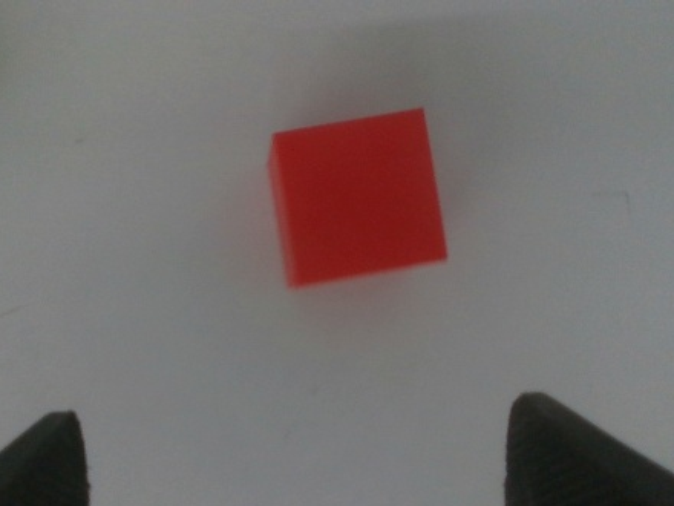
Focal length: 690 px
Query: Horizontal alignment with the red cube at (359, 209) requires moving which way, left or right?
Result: Right.
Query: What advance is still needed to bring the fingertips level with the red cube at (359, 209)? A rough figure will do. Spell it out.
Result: Twelve centimetres.
